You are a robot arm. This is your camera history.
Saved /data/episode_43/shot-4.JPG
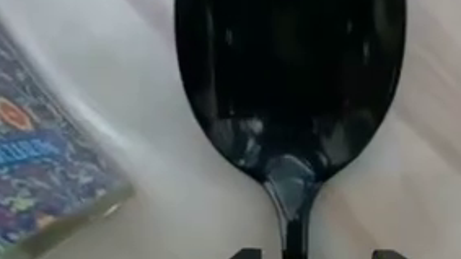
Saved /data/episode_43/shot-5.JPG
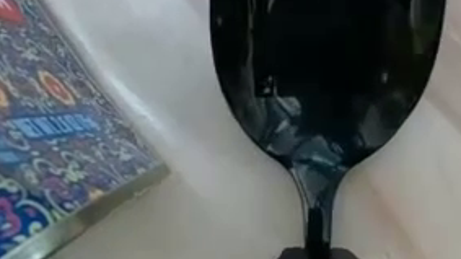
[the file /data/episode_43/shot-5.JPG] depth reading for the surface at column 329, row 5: 10.2 cm.
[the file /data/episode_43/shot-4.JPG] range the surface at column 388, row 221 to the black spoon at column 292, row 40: 4.4 cm.
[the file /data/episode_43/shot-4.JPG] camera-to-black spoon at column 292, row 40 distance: 10.5 cm.
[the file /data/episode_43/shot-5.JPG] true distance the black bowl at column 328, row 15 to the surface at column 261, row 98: 2.0 cm.
